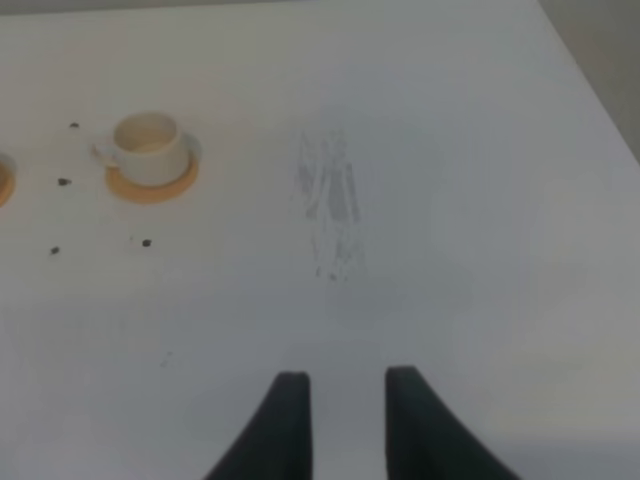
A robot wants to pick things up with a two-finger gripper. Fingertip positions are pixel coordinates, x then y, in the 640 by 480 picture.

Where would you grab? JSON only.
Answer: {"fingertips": [[114, 191], [203, 145]]}

